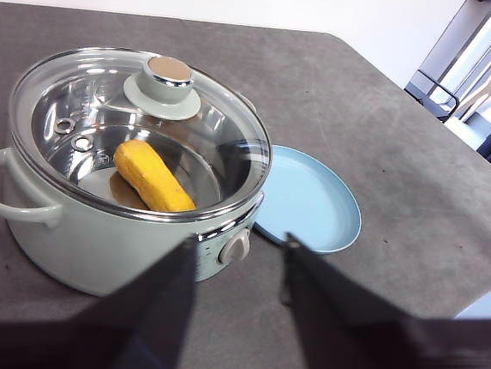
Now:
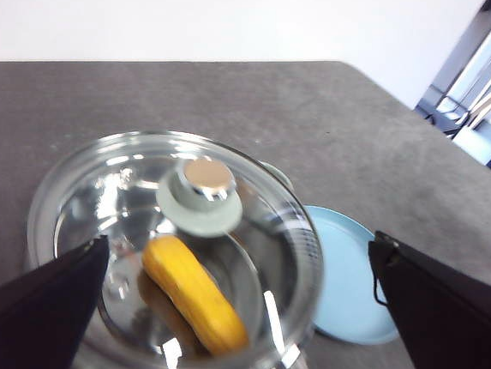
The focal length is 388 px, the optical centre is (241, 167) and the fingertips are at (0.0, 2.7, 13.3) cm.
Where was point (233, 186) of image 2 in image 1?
[193, 81]
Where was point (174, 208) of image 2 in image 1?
[139, 97]
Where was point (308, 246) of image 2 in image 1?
[261, 151]
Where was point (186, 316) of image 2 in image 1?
[150, 204]
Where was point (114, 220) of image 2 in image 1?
[92, 131]
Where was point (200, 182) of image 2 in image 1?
[162, 72]
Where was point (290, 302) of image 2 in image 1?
[239, 187]
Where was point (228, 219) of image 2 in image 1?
[187, 110]
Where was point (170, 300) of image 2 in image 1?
[137, 193]
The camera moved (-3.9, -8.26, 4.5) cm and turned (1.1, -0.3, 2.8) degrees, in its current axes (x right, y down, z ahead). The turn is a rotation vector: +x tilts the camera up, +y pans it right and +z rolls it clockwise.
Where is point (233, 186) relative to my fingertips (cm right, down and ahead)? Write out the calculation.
Same point in image 1: (193, 81)
Lens distortion: small
Without the rotation = (193, 81) rotated by (-1.1, 0.3, -2.8) degrees = (191, 91)
Parallax in y = 91 − 186 = -95 px
Pixels from centre = 91 − 167 = -76 px
Depth = (focal length × move down − pixels from centre × move ahead) / parallax = (388 × (-8.26) − (-76) × 4.5) / (-95) = (-3204.88 − (-342)) / (-95) = -2862.88 / (-95) = 30.1 cm
Right of the camera = (x − centre x) × depth / focal length = (233 − 241) × 30.1 / 388 = -0.6 cm
Down from the camera = (y − centre y) × depth / focal length = (186 − 167) × 30.1 / 388 = 1.5 cm
From the fingertips = (right, down, depth) − fingertips = (-0.6, 1.5, 30.1) − (0.0, 2.7, 13.3) = (-0.6, -1.2, 16.8) cm
Between the fingers? no
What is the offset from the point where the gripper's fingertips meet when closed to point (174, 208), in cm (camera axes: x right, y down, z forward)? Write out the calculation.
Same point in image 1: (139, 97)
Lens distortion: small
Without the rotation = (139, 97) rotated by (-1.1, 0.3, -2.8) degrees = (138, 110)
Parallax in y = 110 − 208 = -98 px
Pixels from centre = 110 − 167 = -57 px
Depth = (focal length × move down − pixels from centre × move ahead) / parallax = (388 × (-8.26) − (-57) × 4.5) / (-98) = (-3204.88 − (-256.5)) / (-98) = -2948.38 / (-98) = 30.1 cm
Right of the camera = (x − centre x) × depth / focal length = (174 − 241) × 30.1 / 388 = -5.2 cm
Down from the camera = (y − centre y) × depth / focal length = (208 − 167) × 30.1 / 388 = 3.2 cm
From the fingertips = (right, down, depth) − fingertips = (-5.2, 3.2, 30.1) − (0.0, 2.7, 13.3) = (-5.2, 0.5, 16.8) cm
Between the fingers? no
